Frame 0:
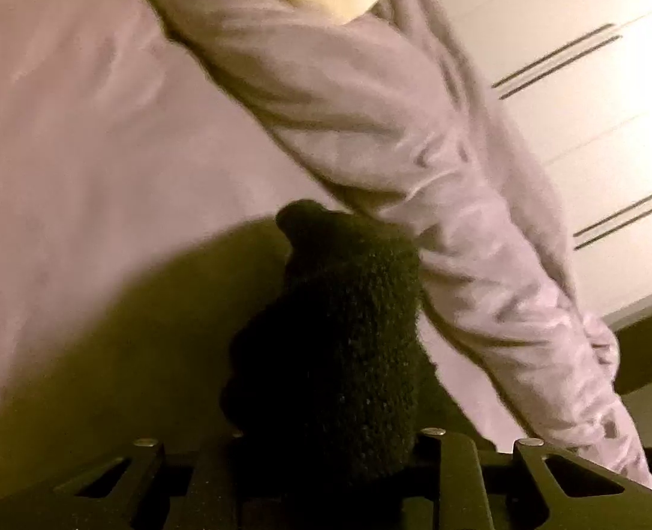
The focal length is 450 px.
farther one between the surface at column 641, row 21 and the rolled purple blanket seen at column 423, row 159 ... The surface at column 641, row 21
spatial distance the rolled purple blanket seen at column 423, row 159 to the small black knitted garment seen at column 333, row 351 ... 42 centimetres
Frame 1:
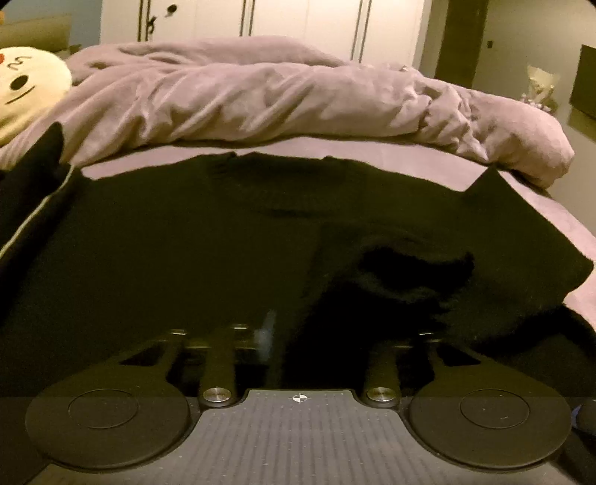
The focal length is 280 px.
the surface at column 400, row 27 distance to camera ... 146 centimetres
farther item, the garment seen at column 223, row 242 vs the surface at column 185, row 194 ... The surface at column 185, row 194
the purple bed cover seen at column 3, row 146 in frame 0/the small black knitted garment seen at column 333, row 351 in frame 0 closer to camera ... The small black knitted garment
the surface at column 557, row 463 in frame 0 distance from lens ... 8 centimetres
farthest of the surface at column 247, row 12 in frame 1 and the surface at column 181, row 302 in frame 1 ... The surface at column 247, row 12 in frame 1
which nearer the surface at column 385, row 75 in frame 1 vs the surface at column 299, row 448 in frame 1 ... The surface at column 299, row 448 in frame 1
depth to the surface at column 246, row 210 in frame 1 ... 25 centimetres
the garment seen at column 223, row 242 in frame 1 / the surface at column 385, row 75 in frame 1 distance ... 48 centimetres
